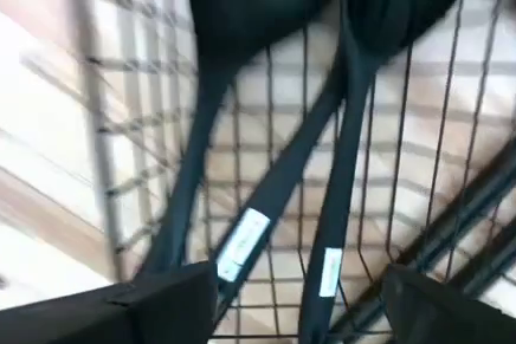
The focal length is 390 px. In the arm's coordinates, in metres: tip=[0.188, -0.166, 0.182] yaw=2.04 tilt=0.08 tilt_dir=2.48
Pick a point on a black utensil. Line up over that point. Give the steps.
Black utensil: at (239, 26)
Spot straight below the gripper: (273, 192)
Gap right in the image: about -0.016 m
Gap up in the image: about 0.086 m
Image right, in the arm's axes = (cos(yaw), sin(yaw)) = (cos(2.04), sin(2.04)) = (-0.452, 0.892)
Image up, in the arm's axes = (-sin(yaw), cos(yaw)) = (-0.892, -0.452)
Move = gap right * image right + gap up * image up = -0.016 * (-0.452, 0.892) + 0.086 * (-0.892, -0.452) = (-0.069, -0.053) m
New position = tip + move = (0.188, -0.166) + (-0.069, -0.053) = (0.119, -0.219) m
Distance to move = sqrt((-0.069)^2 + (-0.053)^2) = 0.087 m
Lined up before the move (within 0.02 m)? 0.087 >= 0.02, so no
